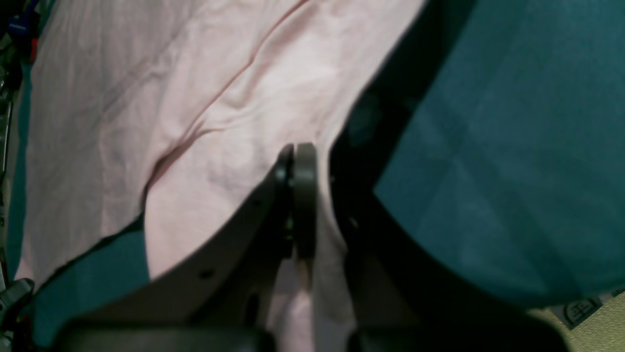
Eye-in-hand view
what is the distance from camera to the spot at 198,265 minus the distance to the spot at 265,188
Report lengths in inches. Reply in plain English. I'd say -1.2 inches.
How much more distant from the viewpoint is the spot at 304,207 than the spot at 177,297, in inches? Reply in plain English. It's 1.6 inches farther away.
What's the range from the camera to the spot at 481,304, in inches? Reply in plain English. Maybe 2.0 inches.
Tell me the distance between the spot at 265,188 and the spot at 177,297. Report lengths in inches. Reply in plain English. About 1.8 inches apart.
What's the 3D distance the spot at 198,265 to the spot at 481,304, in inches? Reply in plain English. I'd say 2.3 inches.
